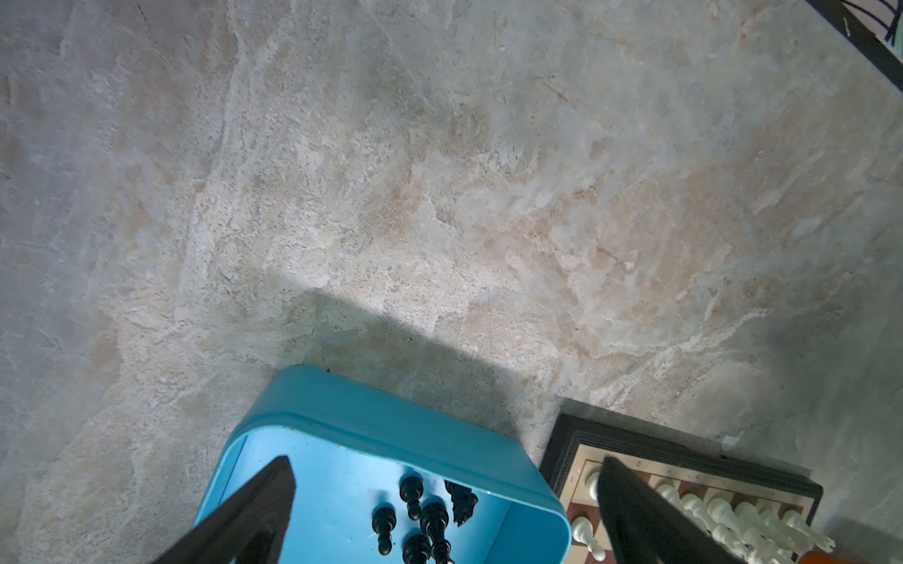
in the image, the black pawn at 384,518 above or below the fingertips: below
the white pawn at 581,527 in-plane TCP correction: right 9.8 centimeters / down 15.4 centimeters
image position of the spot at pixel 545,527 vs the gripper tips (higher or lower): lower
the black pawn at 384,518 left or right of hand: left
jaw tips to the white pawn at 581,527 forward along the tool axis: 6.8 centimeters
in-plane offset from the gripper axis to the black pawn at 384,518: left 3.8 centimeters / down 12.8 centimeters
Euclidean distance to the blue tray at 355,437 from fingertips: 6.8 centimeters
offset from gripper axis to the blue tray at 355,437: left 4.0 centimeters / down 3.5 centimeters
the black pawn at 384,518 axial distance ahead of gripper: 6.1 centimeters
